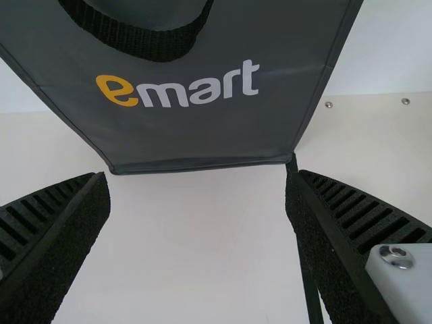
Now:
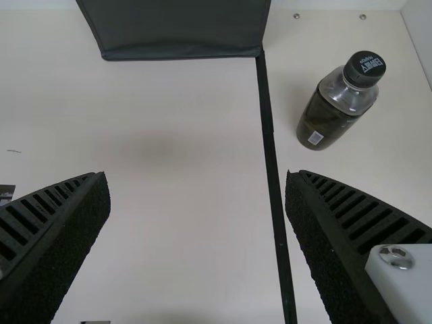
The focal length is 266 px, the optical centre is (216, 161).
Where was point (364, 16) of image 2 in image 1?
[407, 100]
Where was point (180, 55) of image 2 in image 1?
[199, 167]
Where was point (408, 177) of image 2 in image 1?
out of view
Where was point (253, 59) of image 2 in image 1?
[283, 165]
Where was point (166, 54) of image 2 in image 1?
[183, 166]
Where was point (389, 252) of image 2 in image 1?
on the gripper
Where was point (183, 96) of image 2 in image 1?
[205, 220]
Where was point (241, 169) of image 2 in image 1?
out of view
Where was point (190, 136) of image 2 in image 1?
[215, 276]
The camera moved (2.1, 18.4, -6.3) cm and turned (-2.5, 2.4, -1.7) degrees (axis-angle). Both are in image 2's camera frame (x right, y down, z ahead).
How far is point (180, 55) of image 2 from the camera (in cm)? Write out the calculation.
Same point in image 1: (199, 167)
Lens distortion: small
With the camera's turn undone = (199, 167) rotated by (2.5, -2.4, 1.7) degrees = (188, 155)
Disparity in y = 155 − 55 = 100 px
Pixels from centre = 155 − 161 = -6 px
Depth = (focal length × move down − pixels from centre × move ahead) / disparity = (266 × 18.4 − (-6) × (-6.3)) / 100 = (4894.4 − 37.8) / 100 = 4856.6 / 100 = 48.6 cm
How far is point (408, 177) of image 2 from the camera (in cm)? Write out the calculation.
Same point in image 1: out of view, so can't triangulate
Estimated depth ≈ 41.4 cm
